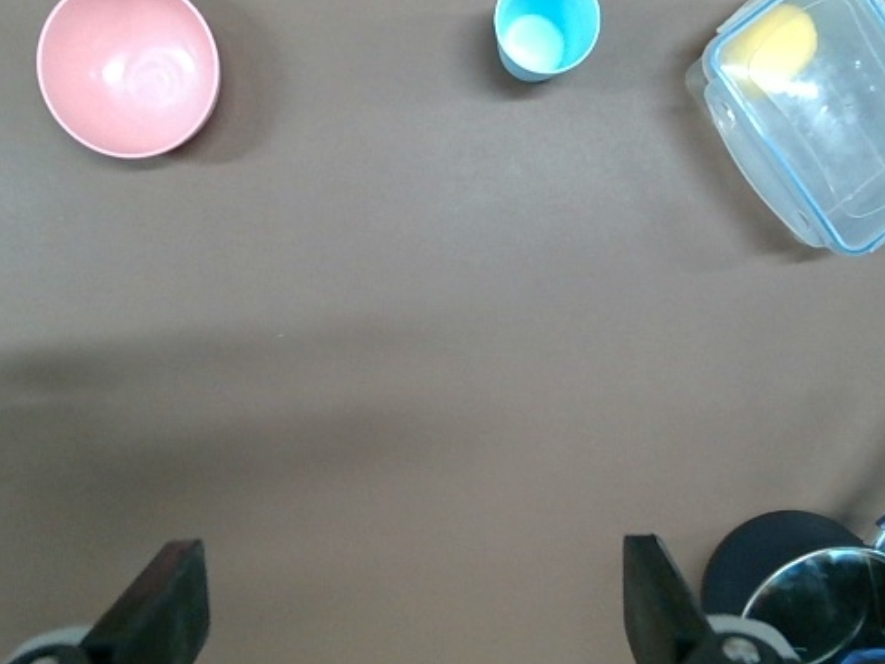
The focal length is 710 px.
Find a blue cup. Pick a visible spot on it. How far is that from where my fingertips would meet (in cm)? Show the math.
Where the fingertips would meet: pixel (418, 545), depth ≈ 16.4 cm
Blue cup: pixel (547, 10), depth ≈ 56.2 cm
Ahead = object depth - fingertip depth = 56.2 - 16.4 = 39.8 cm
Right of the fingertips ≈ 7.6 cm
Down from the fingertips ≈ -28.1 cm
Total distance = √(ahead² + right² + down²) = √(39.8² + 7.6² + (-28.1)²) = 49.3 cm
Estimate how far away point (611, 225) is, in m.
0.598
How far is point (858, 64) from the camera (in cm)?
54.4
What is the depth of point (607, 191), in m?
0.595
